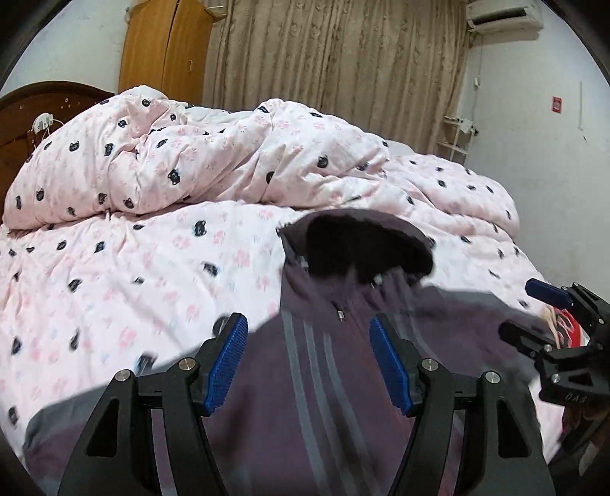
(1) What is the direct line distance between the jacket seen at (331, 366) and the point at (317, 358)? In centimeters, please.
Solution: 1.6 centimeters.
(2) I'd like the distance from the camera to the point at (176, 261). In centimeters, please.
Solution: 32.0 centimeters.
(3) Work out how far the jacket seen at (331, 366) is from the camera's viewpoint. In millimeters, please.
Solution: 203 millimeters.
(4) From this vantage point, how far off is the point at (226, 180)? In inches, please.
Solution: 17.7 inches.
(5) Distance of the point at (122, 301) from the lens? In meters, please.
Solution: 0.237 meters.
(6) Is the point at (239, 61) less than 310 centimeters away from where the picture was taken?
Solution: Yes.
